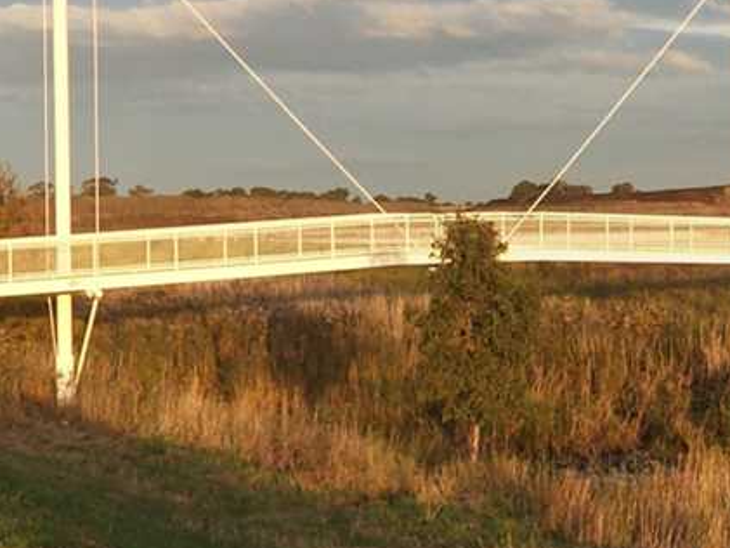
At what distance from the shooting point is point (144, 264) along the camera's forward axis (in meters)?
31.1

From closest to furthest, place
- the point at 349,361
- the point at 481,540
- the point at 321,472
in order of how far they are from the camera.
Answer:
the point at 481,540 < the point at 321,472 < the point at 349,361

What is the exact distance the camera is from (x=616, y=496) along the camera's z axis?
63.5 feet

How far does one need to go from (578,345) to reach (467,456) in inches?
331

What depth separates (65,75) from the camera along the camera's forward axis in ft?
107

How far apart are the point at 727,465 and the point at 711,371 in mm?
9436

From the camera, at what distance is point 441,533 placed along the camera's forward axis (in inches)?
702

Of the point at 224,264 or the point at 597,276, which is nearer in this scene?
the point at 224,264

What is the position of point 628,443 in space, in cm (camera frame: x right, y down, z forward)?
(535, 343, 2859)

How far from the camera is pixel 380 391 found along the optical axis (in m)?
31.4

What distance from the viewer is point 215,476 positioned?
21.3 m

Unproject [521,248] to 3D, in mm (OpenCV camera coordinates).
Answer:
(3783, -610, 33952)

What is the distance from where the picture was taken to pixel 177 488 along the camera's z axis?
20.0 m

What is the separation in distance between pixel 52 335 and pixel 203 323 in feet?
15.1

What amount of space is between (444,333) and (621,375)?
21.5 ft

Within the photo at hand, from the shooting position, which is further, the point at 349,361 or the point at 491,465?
the point at 349,361

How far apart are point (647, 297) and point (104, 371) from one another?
769 inches

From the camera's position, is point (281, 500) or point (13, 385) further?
point (13, 385)

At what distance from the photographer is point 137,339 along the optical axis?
37.8 metres

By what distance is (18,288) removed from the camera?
30.1 m

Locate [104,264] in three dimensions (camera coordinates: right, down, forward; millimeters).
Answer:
(-5741, -215, 31098)

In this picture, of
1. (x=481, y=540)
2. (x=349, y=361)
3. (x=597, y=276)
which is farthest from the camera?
(x=597, y=276)

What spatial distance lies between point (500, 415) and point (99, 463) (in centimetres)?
817
